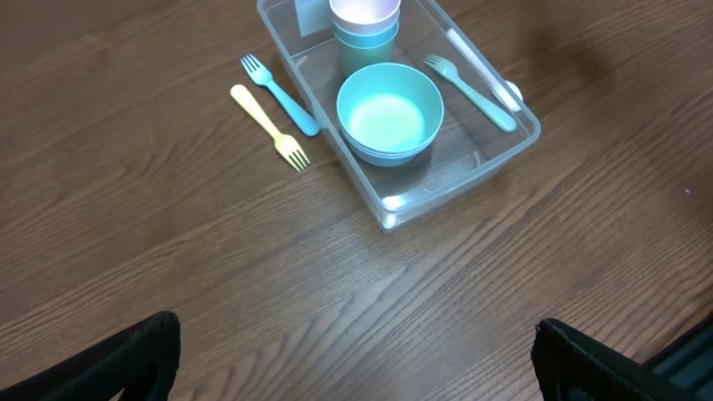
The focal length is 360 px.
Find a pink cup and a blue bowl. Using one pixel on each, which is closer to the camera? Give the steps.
Pink cup: pixel (364, 17), depth: about 38.1 cm
Blue bowl: pixel (390, 100), depth: about 45.8 cm
Comparison: 38.1 < 45.8
Closer to the camera: pink cup
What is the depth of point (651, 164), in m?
0.443
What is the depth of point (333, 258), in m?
0.409
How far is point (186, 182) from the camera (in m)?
0.448
